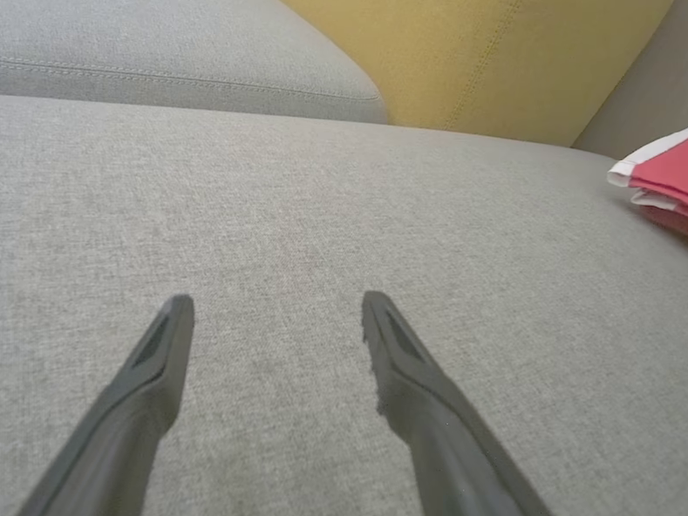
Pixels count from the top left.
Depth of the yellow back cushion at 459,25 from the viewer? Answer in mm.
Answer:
567
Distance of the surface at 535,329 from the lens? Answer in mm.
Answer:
201
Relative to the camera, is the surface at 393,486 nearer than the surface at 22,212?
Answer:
yes
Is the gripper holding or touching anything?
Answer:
No, its fingers are open and empty.
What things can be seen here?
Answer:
There are two gripper fingers, a grey fabric seat, a grey cushion, a yellow cushion and a folded red cloth with a white edge.
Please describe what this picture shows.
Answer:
An open gripper points across a grey fabric sofa seat, with grey and yellow cushions at the back and a folded red and white cloth at the right edge.
